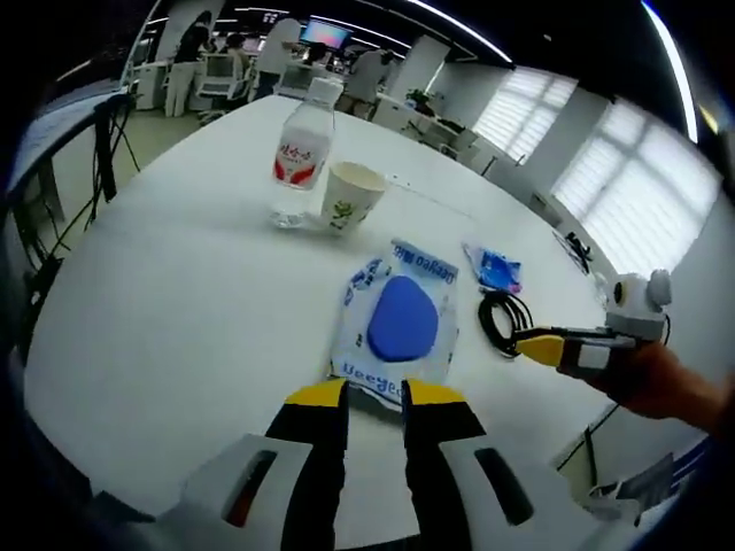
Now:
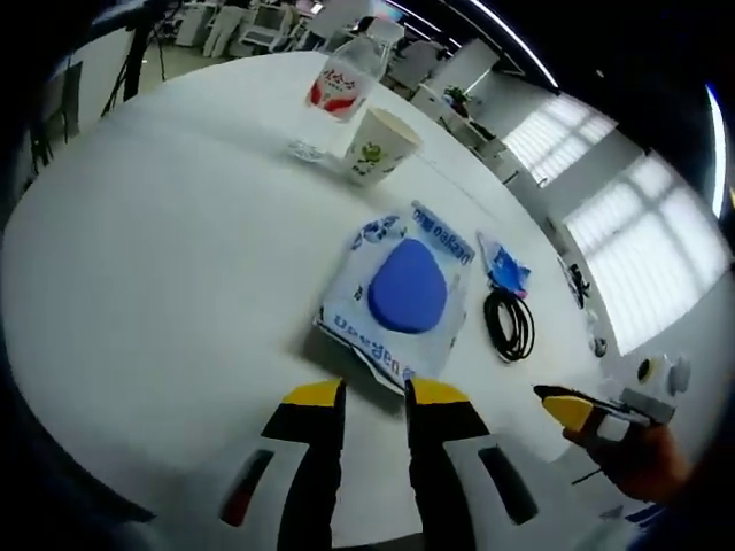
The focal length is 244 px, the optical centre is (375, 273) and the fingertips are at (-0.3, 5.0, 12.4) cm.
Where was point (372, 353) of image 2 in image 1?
[378, 388]
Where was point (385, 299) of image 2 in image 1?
[382, 337]
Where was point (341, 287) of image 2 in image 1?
[343, 339]
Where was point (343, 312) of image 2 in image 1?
[349, 360]
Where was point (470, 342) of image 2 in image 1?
[468, 351]
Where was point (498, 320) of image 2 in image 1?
[493, 322]
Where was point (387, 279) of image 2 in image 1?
[381, 319]
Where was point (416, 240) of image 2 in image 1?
[401, 276]
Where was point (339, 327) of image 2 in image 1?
[347, 374]
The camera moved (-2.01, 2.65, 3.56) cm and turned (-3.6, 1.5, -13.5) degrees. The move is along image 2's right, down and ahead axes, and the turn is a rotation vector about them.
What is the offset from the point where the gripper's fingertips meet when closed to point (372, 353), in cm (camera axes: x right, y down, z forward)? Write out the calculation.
In image 1: (378, 388)
Lens distortion: too large to triangulate
Estimated depth: about 14.4 cm
Right of the camera: about -0.2 cm
Down from the camera: about 4.9 cm
Offset = (right, down, depth) - fingertips = (-0.2, 4.9, 14.4) - (-0.3, 5.0, 12.4) = (0.1, -0.1, 2.0) cm
Would closing now pinch that exact spot? no
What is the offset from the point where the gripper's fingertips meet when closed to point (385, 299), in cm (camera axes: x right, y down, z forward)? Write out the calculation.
In image 1: (382, 337)
Lens distortion: small
With the camera's turn undone = (382, 337) rotated by (3.6, -1.5, 13.5) degrees = (362, 320)
Shift in x = 362 - 385 = -23 px
Pixels from centre = 362 - 375 = -13 px
Depth = (focal length * move right - pixels from centre * move ahead) / shift = (244 * (-2.01) - (-13) * 3.56) / (-23) = (-490.44 - (-46.28)) / (-23) = -444.16 / (-23) = 19.3 cm
Right of the camera = (x - centre x) * depth / focal length = (385 - 375) * 19.3 / 244 = 0.8 cm
Down from the camera = (y - centre y) * depth / focal length = (299 - 273) * 19.3 / 244 = 2.1 cm
Offset = (right, down, depth) - fingertips = (0.8, 2.1, 19.3) - (-0.3, 5.0, 12.4) = (1.1, -2.9, 6.9) cm
Would closing now pinch that exact spot? no
